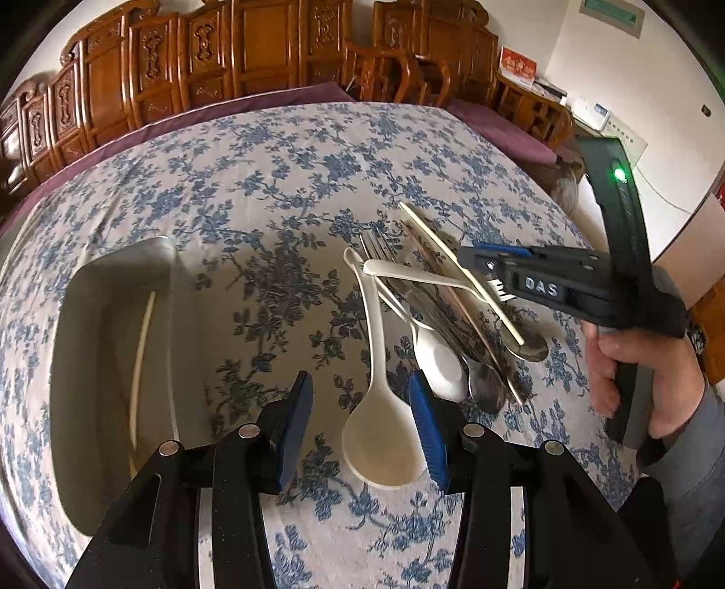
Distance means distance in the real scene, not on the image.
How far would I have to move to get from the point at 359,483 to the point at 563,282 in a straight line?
~6.6 inches
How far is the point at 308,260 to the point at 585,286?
The distance is about 8.3 inches.
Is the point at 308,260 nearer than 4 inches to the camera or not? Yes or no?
no
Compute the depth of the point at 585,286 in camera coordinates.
It's roughly 4.3 inches from the lens.
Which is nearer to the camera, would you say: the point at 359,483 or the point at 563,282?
The point at 563,282, it seems.
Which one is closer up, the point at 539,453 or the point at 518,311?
The point at 539,453 is closer.
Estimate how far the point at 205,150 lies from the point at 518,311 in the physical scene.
Looks like 18.9 inches.
